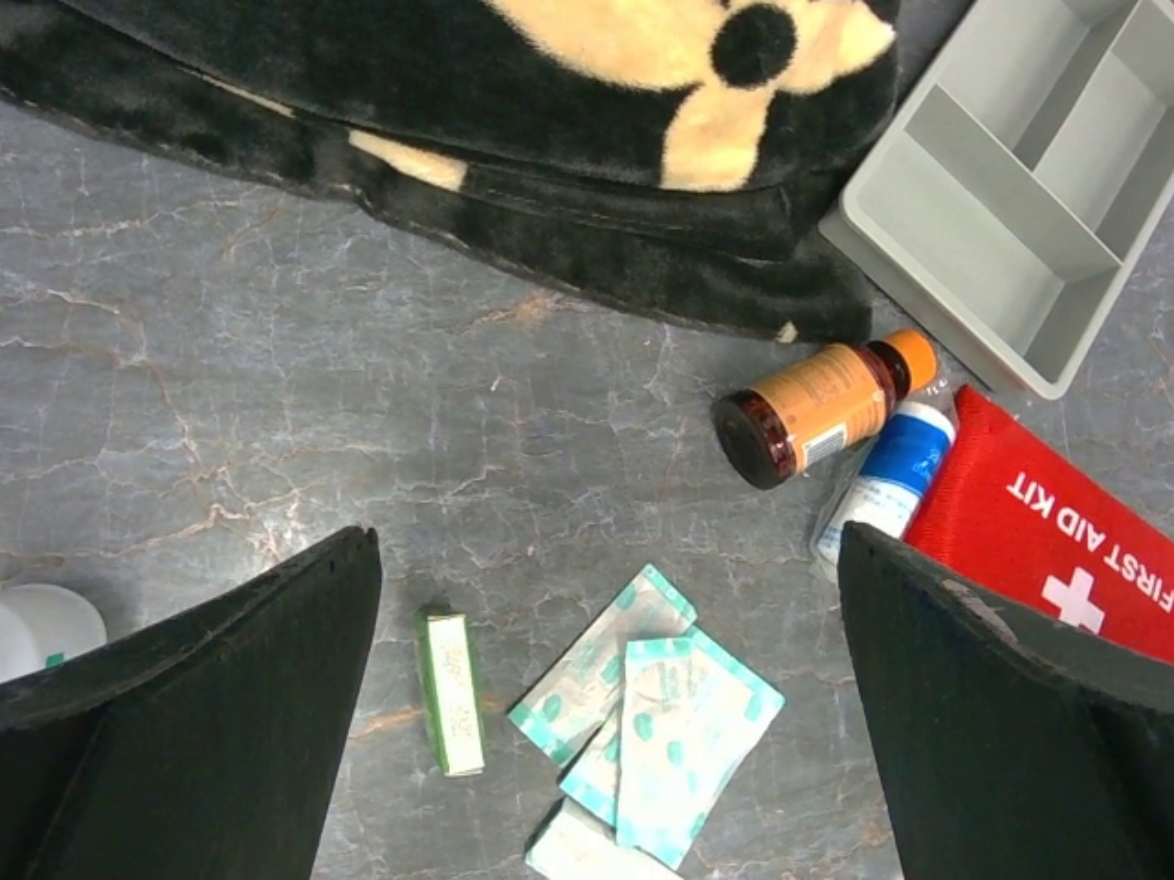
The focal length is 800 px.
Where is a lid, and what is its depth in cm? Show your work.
Location: (903, 340)
Endpoints: (900, 330), (929, 383)
Span in the image = √((929 − 900)² + (383 − 330)²) = 60 px
Real span ≈ 2.7 cm
Distance from the camera = focal length × real span / span in the image = 800 × 2.7 / 60 = 36.0 cm
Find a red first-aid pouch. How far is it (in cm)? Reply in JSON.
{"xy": [1017, 523], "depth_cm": 37.6}
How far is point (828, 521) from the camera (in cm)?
36.5
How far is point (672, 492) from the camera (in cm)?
35.4
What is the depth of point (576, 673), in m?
0.333
